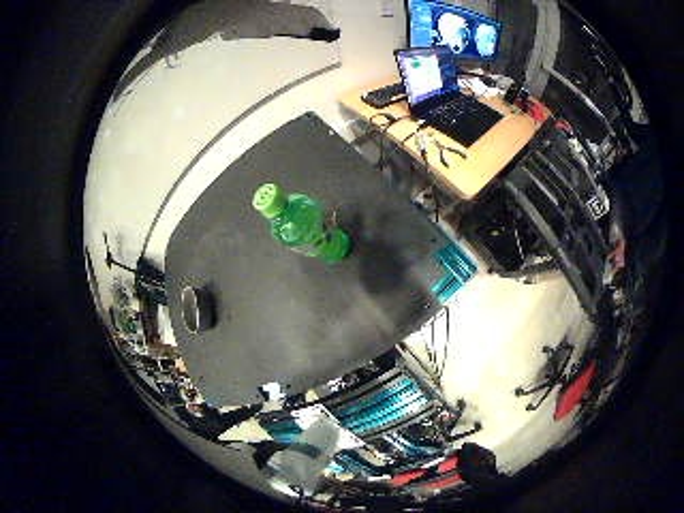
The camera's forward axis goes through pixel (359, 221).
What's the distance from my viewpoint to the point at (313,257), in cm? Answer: It's 34.6 centimeters away.
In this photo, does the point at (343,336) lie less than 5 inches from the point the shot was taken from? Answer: no
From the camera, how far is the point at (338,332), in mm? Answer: About 271 millimeters.
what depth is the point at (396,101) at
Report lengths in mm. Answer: I'd estimate 577 millimeters.
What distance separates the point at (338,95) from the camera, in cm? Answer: About 71.4 centimeters from the camera.
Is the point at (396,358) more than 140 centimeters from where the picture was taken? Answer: no
